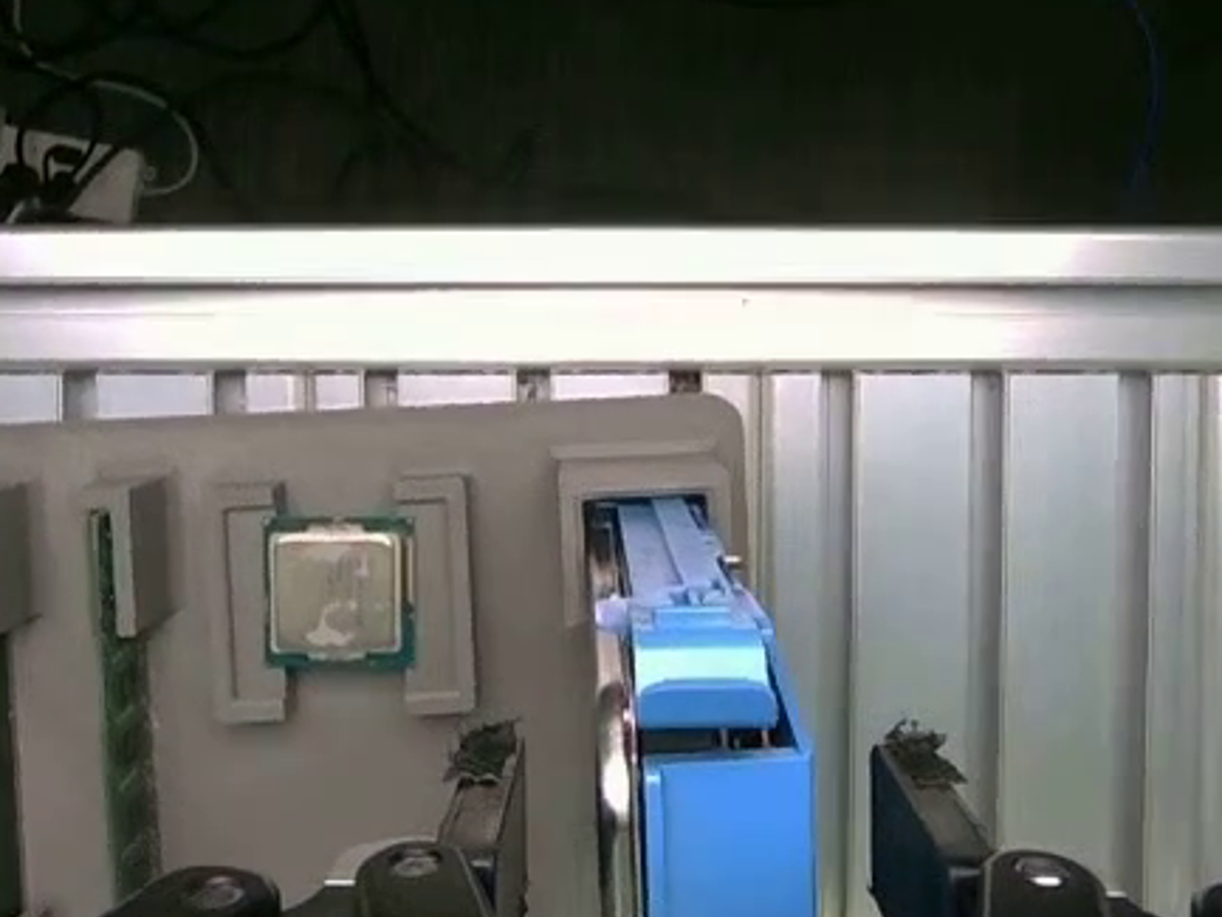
how far the grey tray seen at (201, 466) from the disk seen at (673, 579)
No need to be exact. Say it as you would aloud. one hundred fifty-five millimetres
Which of the two, the grey tray seen at (201, 466) or the disk seen at (673, 579), is further from the camera? the grey tray
Could you tell me the width of the processor chip seen at (334, 591)? No need to be exact. Say it as you would aloud. thirty-five millimetres
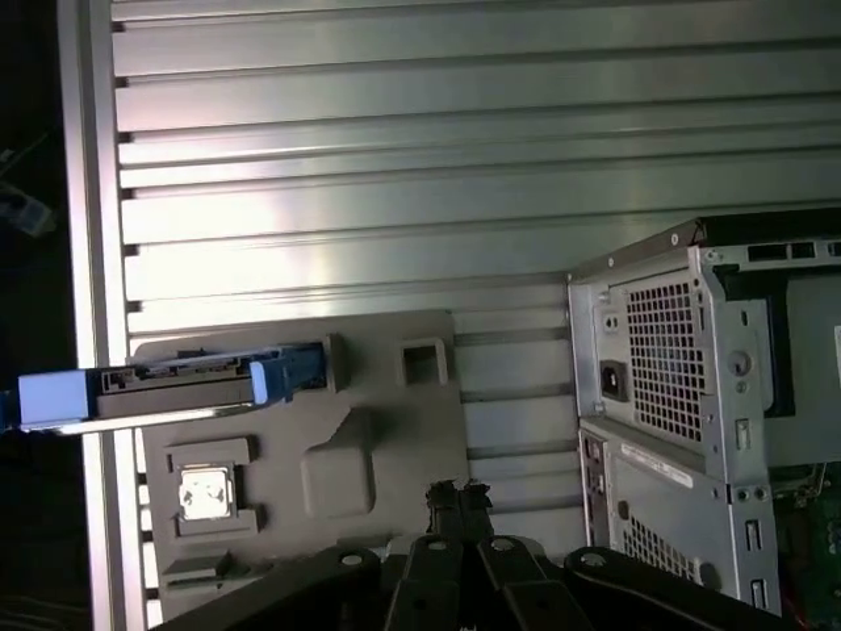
how far the small chip seen at (205, 490) from the disk seen at (185, 381)
No need to be exact. Say it as you would aloud. one hundred sixty-one millimetres
Which of the two, the small chip seen at (205, 490) or the disk seen at (185, 381), is further from the camera? the small chip
Could you tell me the width of the small chip seen at (205, 490)? No need to be exact. Say it as you would aloud. thirty-four millimetres
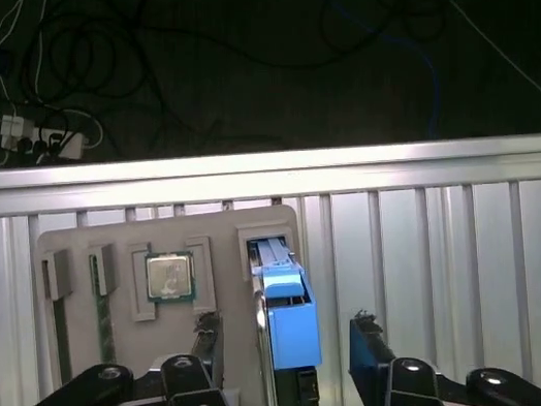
how far the thin green stick seen at (105, 317) from the small square chip seen at (169, 277)
No need to be exact. Say it as you would aloud. fifty-eight millimetres
Which of the two, the disk seen at (291, 307) or the thin green stick seen at (105, 317), is further from the camera? the thin green stick
Could you tell me the width of the small square chip seen at (169, 277)? No need to be exact. Say it as you would aloud. thirty-five millimetres
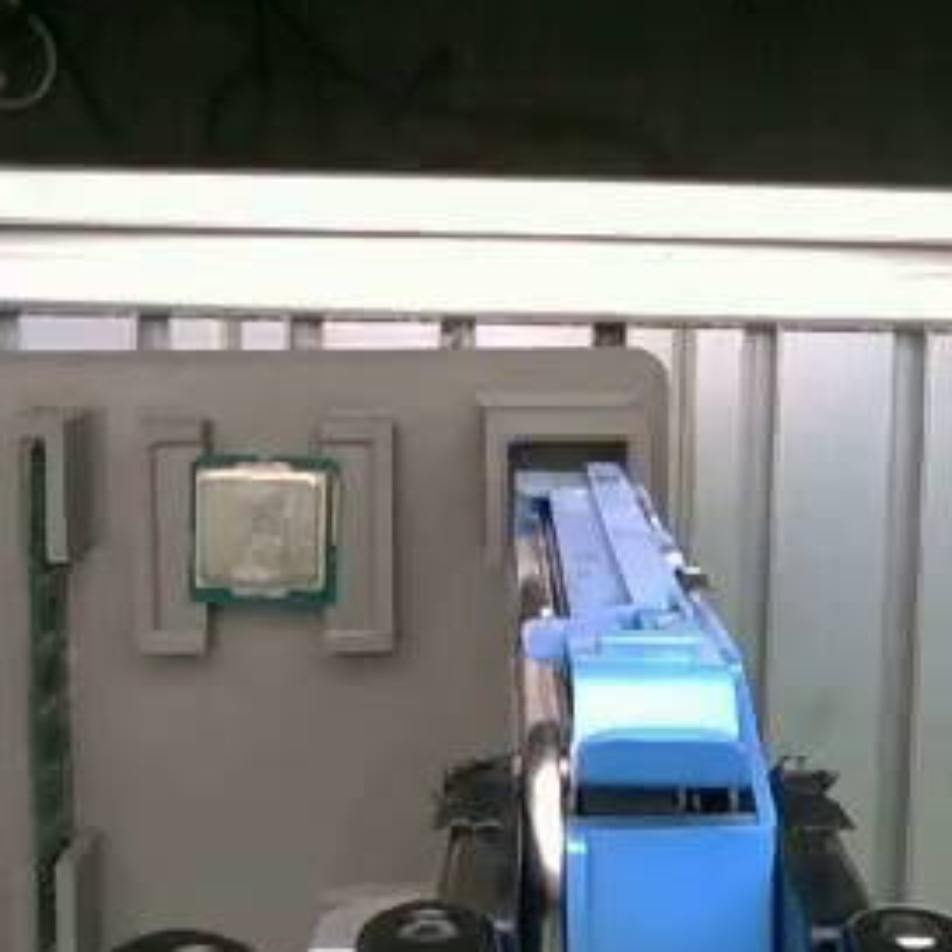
how far the disk seen at (656, 855) from the grey parts holder seen at (267, 418)
No need to be exact. Say it as you would aloud. two hundred thirty-two millimetres
Which of the two, the disk seen at (656, 855) or the processor chip seen at (260, 530), is further from the camera? the processor chip
